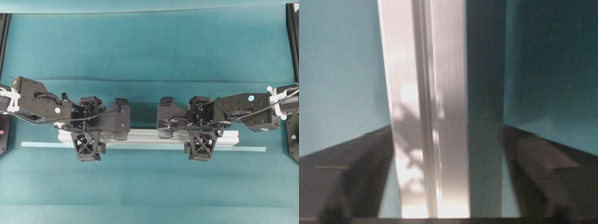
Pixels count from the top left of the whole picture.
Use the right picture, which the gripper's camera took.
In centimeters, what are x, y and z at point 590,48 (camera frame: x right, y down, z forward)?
(7.4, -3.5, 15.6)

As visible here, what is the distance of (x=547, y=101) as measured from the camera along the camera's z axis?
0.167m

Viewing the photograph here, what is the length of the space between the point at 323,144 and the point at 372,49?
68 millimetres

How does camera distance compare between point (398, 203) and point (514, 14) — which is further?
point (398, 203)

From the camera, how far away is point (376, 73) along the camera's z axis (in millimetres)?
167

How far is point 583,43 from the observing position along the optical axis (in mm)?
155

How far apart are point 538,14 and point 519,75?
0.105 feet

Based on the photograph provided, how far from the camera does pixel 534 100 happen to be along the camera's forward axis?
167 mm

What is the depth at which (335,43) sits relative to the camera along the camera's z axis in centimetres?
16.1

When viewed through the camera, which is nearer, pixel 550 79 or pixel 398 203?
pixel 550 79

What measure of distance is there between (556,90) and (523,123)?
26 millimetres

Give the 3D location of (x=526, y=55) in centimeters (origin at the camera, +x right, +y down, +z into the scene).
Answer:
(4.2, -3.2, 15.9)

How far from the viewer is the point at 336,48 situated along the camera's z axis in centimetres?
16.2

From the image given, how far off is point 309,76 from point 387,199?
0.090 metres

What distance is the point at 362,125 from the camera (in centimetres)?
17.9

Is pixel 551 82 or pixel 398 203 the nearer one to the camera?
pixel 551 82

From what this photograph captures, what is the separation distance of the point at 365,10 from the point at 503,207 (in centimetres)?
14.4

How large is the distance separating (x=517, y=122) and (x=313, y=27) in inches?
4.77

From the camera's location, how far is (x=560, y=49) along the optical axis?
0.157 m

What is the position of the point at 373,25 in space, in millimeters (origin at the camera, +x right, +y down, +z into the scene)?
(-38, -47, 157)

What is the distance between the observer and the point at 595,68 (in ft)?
0.523
